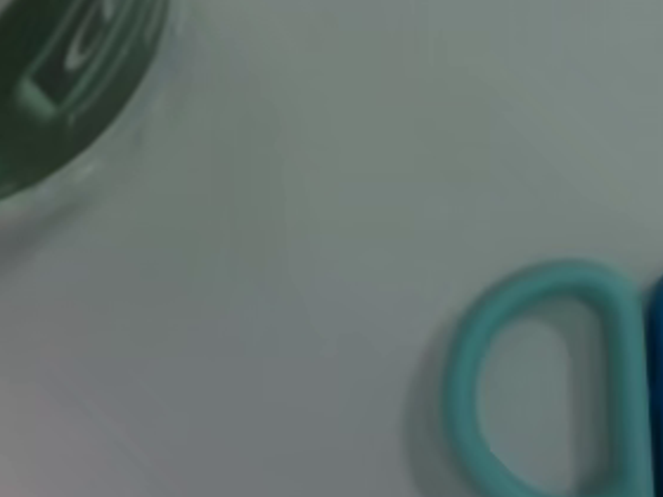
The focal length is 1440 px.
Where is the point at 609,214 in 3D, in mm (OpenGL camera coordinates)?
(38, 5, -198)

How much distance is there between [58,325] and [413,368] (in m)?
0.048

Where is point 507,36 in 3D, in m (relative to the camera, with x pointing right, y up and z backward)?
(0.025, 0.030, -0.200)

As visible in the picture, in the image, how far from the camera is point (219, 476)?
0.194 meters

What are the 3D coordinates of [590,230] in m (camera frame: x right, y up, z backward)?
(0.035, 0.002, -0.197)

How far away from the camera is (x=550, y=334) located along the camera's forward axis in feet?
0.642

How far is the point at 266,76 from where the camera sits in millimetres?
200

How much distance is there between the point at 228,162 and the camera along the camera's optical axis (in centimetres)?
19.9

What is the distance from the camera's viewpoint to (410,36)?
20.0cm

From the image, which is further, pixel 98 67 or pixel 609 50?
pixel 609 50

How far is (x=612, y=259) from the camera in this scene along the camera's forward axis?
0.197 m

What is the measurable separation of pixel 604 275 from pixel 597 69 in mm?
29

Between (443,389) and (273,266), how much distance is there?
28mm

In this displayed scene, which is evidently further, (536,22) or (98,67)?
(536,22)

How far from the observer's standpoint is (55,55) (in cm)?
13.8

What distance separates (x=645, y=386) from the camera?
19.2 centimetres

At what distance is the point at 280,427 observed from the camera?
19.5 cm

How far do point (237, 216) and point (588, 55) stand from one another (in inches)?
2.11
